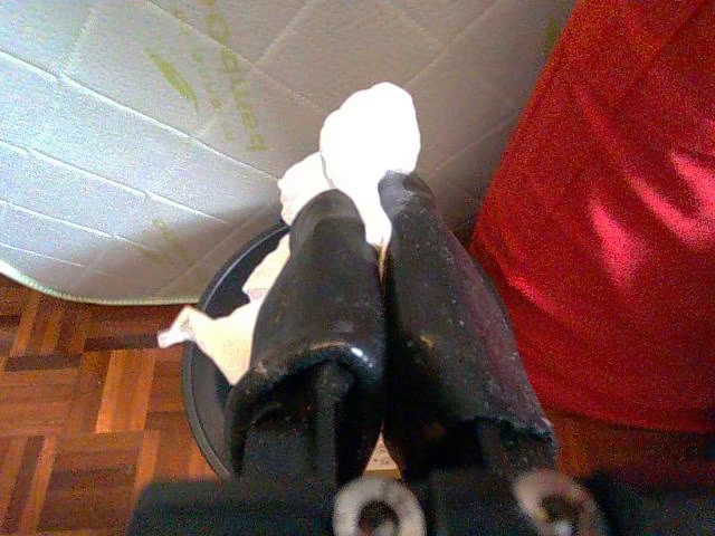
Please report the distance between the lens and the surface at (275, 101). about 37.4cm
For this image, determine the depth of the surface at (223, 168). about 44.6cm
I'm trying to figure out if the surface at (573, 381) or the surface at (507, 39) is closer to the camera. Which? the surface at (507, 39)
Measure how much further back the surface at (38, 114) is relative to the surface at (705, 30). about 18.5cm
If I drew a straight line from the surface at (275, 101) to the surface at (541, 417), how long would it be? about 36.0cm
need distance the surface at (705, 30) to the surface at (573, 381) about 42.4cm
Estimate how far from the lens the surface at (541, 417) is. about 6.6cm
